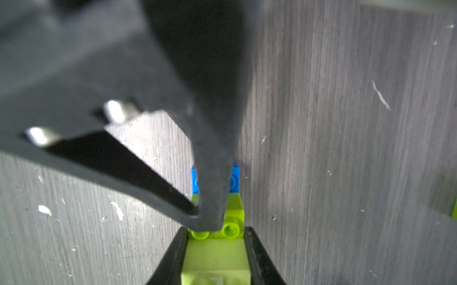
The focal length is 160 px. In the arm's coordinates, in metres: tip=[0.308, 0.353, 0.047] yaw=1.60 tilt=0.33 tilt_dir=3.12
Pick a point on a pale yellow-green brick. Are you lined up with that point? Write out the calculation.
Pale yellow-green brick: at (215, 256)
Spot straight below the gripper: (222, 234)
Error right in the image: about -0.003 m
Error up in the image: about 0.000 m
Image right, in the arm's axes = (cos(yaw), sin(yaw)) = (cos(1.60), sin(1.60)) = (-0.029, 1.000)
Image up, in the arm's axes = (-sin(yaw), cos(yaw)) = (-1.000, -0.029)
Move = error right * image right + error up * image up = -0.003 * (-0.029, 1.000) + 0.000 * (-1.000, -0.029) = (0.000, -0.003) m
Target = tip + move = (0.308, 0.353) + (0.000, -0.003) = (0.308, 0.350) m
Length of the move = sqrt(0.000^2 + (-0.003)^2) = 0.003 m
Lined up (within 0.02 m)? 0.003 < 0.02, so yes
